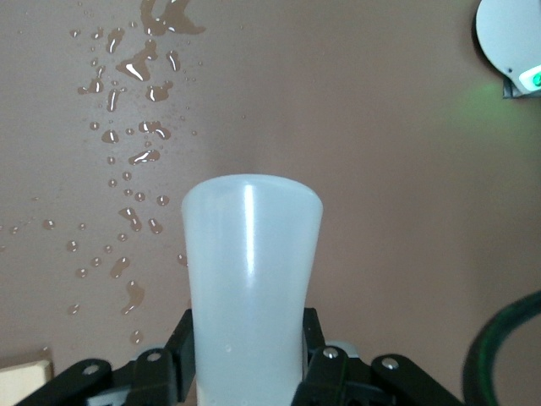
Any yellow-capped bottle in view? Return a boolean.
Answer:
False
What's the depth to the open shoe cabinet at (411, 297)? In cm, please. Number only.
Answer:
Not in this picture
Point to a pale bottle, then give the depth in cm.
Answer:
(251, 280), 11.5 cm
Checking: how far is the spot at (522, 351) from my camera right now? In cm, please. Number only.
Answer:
44.6
